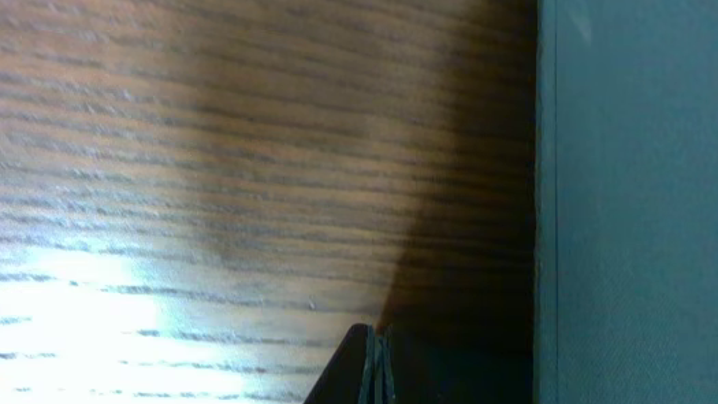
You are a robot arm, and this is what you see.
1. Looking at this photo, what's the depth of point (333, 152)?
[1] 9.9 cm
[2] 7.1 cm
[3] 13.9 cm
3
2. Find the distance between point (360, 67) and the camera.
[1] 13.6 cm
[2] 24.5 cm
1
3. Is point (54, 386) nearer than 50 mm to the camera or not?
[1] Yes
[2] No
2
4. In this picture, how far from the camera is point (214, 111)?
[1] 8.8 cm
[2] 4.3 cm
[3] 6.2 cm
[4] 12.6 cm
4
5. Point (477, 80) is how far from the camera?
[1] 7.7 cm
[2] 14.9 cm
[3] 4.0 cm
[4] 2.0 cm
2
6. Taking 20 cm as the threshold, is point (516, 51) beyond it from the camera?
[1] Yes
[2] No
2
